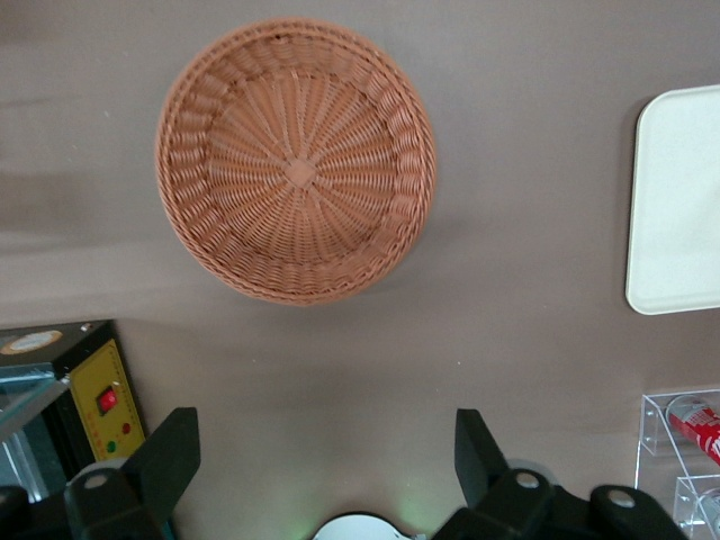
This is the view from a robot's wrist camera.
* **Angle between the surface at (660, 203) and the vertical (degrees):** 89 degrees
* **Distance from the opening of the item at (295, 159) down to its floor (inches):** 2.0in
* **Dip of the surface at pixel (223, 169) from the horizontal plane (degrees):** 9 degrees
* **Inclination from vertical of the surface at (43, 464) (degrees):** 88 degrees
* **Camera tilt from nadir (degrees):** 17 degrees
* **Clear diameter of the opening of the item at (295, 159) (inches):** 10.8in
